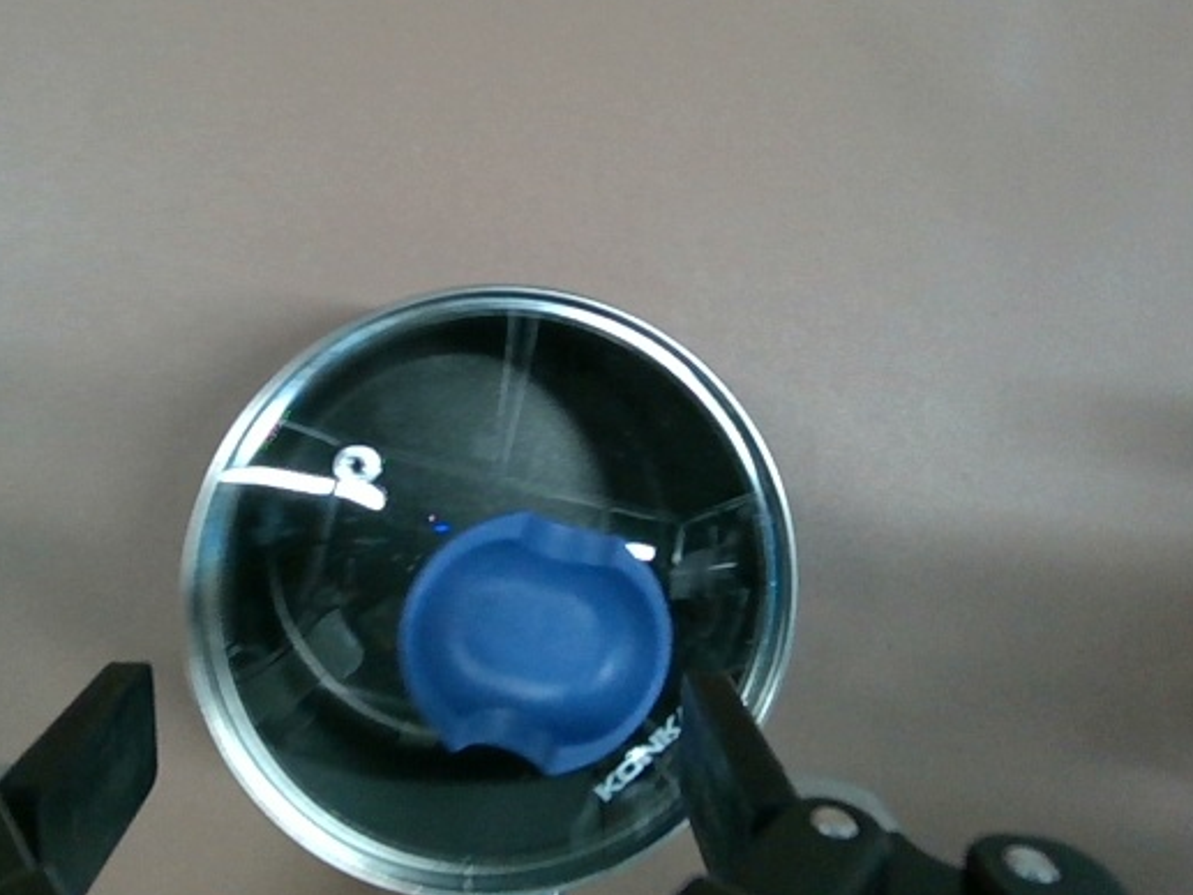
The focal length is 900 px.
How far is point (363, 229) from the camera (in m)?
0.33
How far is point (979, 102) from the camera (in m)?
0.36
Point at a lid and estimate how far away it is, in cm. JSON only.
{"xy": [347, 713], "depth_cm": 29.3}
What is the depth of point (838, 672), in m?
0.35
